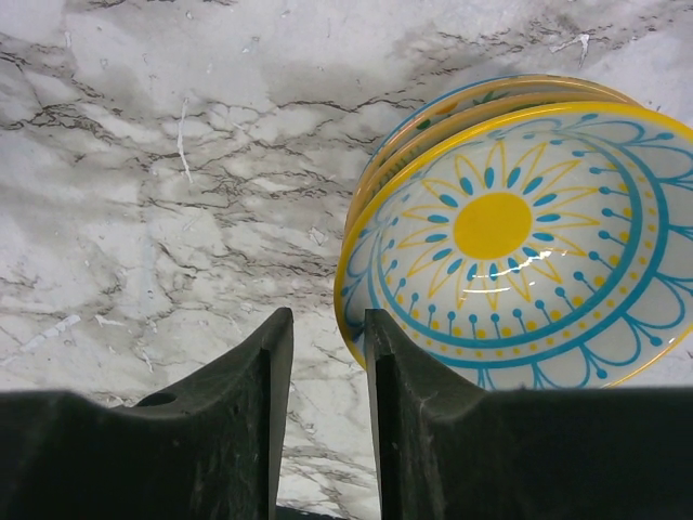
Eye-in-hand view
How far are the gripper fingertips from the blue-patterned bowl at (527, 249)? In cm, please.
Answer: about 8.6 centimetres
